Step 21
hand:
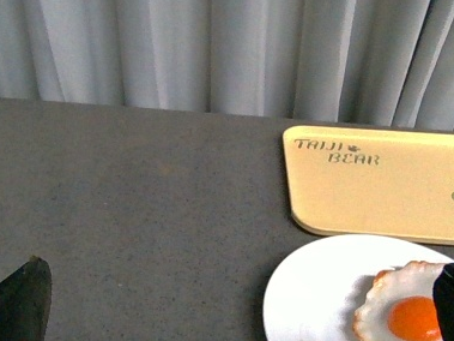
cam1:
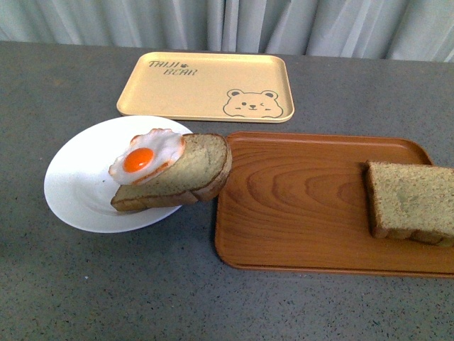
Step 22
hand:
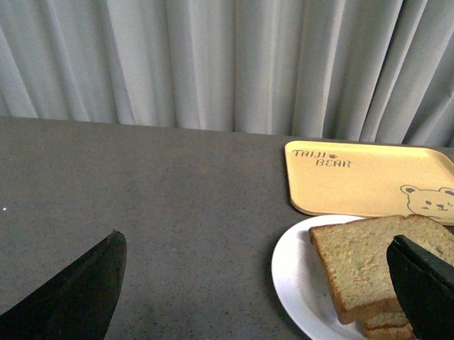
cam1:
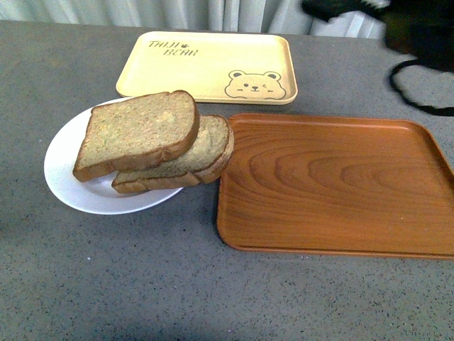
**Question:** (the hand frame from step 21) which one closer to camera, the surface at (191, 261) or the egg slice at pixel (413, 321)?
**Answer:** The egg slice at pixel (413, 321), it seems.

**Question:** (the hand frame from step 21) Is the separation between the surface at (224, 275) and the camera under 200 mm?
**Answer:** Nope.

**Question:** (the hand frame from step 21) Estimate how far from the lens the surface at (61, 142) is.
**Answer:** Estimated at 643 mm.

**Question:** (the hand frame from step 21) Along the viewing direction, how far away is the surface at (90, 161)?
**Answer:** Approximately 599 mm.

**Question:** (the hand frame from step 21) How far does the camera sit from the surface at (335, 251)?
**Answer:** Somewhere near 434 mm.

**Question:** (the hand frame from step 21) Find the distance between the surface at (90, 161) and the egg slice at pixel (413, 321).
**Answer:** Estimated: 412 mm.

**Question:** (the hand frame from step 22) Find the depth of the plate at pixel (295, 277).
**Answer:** Depth: 359 mm.

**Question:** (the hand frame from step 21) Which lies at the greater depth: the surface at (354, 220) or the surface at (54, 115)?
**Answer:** The surface at (54, 115).

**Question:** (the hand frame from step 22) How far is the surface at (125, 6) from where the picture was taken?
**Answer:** 599 mm.

